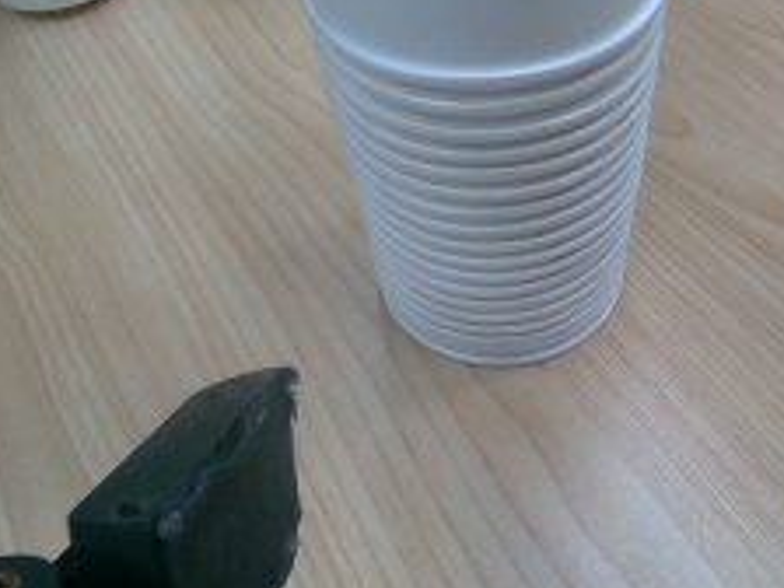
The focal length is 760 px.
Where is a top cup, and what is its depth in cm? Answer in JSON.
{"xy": [477, 22], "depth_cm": 12.6}
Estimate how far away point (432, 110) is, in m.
0.139
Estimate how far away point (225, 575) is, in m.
0.076
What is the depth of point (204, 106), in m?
0.273
